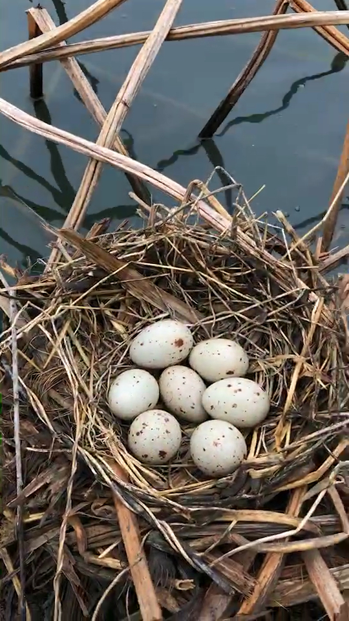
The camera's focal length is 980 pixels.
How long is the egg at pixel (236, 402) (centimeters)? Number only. 4.2
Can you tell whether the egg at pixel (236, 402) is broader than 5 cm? Nope
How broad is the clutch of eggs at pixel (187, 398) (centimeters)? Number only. 9.4
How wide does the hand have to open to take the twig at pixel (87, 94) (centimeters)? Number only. 1.0
